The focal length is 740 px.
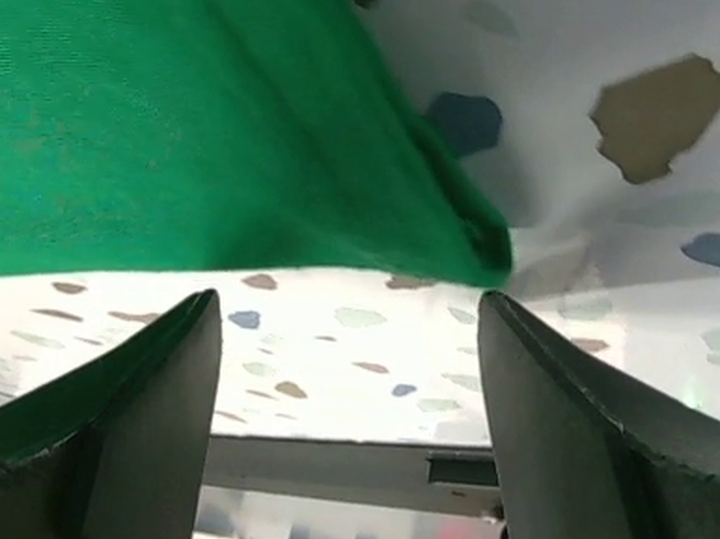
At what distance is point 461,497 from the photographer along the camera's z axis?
323 millimetres

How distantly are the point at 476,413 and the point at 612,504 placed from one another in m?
0.16

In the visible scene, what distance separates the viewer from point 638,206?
0.11 metres

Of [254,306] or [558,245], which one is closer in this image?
[558,245]

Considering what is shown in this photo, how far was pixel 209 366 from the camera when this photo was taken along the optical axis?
13.8 centimetres

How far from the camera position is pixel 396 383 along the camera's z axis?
22.3 centimetres

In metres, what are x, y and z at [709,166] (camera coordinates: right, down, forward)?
(0.047, -0.014, 0.098)

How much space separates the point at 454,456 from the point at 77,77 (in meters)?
0.23

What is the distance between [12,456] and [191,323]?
5.5cm

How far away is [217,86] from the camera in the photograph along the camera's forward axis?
98 mm

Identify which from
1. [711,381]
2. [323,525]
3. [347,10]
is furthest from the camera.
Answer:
[323,525]

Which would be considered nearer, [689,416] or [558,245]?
[689,416]

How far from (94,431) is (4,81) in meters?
0.06

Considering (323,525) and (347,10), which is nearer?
(347,10)

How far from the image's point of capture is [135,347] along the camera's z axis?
11.0cm

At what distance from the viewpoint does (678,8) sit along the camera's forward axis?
75 mm

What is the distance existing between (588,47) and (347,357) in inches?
5.46

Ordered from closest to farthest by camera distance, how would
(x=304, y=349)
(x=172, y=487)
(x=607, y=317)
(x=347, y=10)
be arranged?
(x=347, y=10), (x=172, y=487), (x=607, y=317), (x=304, y=349)

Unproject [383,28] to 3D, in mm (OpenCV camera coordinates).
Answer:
(3, -29, 86)

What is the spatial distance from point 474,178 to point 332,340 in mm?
94

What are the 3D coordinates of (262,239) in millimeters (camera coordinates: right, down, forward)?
(-18, -6, 135)

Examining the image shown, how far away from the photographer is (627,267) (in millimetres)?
129

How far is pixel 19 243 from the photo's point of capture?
0.16 metres
